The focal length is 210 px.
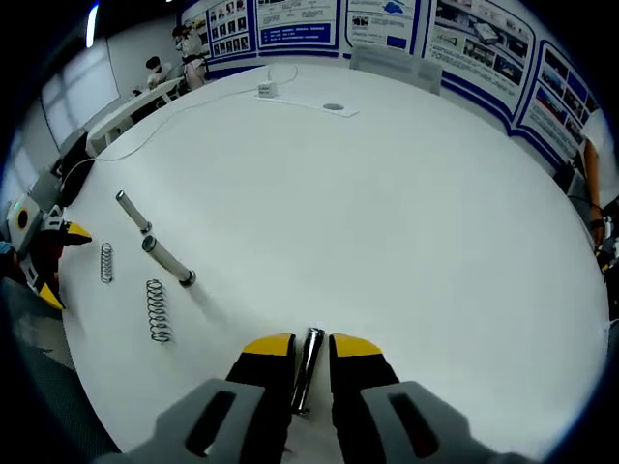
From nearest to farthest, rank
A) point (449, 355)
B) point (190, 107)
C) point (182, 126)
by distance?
1. point (449, 355)
2. point (182, 126)
3. point (190, 107)

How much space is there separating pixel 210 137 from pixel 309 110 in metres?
0.183

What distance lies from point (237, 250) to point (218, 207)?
6.0 cm

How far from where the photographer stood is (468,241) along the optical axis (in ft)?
0.553

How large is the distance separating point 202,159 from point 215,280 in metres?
0.187

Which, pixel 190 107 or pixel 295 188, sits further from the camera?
pixel 190 107

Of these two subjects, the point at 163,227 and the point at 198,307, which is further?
the point at 163,227

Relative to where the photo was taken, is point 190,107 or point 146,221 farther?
point 190,107

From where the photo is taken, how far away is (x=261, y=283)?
0.146 m

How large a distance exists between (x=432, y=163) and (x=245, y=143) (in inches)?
10.54

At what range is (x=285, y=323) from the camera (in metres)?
0.130

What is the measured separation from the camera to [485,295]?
0.136 metres

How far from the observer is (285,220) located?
17.9 centimetres

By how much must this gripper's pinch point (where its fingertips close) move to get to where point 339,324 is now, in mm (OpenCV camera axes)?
(14, -4, 5)

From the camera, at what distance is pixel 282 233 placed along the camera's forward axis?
0.561 ft

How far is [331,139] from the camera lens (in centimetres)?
25.9

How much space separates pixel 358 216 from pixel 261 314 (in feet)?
0.386

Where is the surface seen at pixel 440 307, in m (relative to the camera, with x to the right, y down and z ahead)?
(0.101, 0.054, 0.133)

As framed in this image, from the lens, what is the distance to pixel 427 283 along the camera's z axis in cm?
14.5

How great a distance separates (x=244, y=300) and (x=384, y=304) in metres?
0.102

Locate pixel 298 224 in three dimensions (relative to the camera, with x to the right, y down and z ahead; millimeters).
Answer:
(-13, -13, 176)

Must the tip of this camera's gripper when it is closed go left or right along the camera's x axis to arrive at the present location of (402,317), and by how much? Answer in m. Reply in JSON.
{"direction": "right", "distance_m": 0.061}

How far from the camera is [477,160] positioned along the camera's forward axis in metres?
0.267

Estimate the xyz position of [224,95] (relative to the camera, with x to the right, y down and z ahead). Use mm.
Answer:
(-249, -408, 432)

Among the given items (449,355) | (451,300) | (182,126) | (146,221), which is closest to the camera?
(449,355)

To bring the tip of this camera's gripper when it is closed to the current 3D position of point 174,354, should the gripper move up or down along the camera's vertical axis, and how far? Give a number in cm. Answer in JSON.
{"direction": "down", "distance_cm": 2.6}

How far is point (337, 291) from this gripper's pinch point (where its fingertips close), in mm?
33
